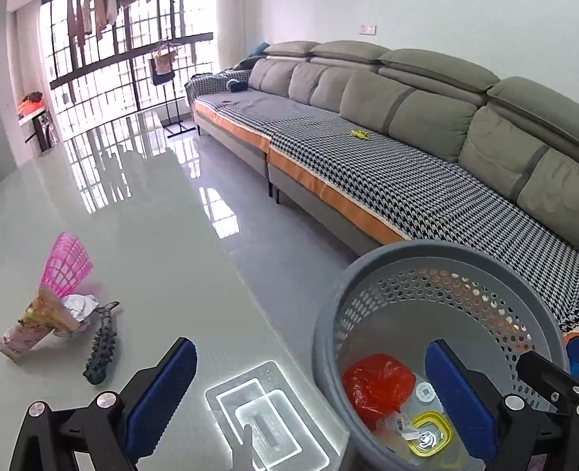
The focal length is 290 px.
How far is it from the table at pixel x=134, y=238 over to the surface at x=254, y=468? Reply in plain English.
My estimate is 0.262 m.
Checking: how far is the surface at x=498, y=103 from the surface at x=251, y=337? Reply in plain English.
Roughly 1.404 m in a straight line.
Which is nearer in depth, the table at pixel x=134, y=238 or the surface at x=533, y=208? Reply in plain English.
The table at pixel x=134, y=238 is nearer.
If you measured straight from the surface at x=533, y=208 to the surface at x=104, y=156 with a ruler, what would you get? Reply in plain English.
Close to 1.343 m.
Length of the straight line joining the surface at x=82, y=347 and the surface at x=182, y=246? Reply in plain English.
About 0.140 m.
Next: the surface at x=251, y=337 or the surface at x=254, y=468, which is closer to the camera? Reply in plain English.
The surface at x=254, y=468, I think.
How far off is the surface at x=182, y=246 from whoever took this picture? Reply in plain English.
Close to 0.275 m.
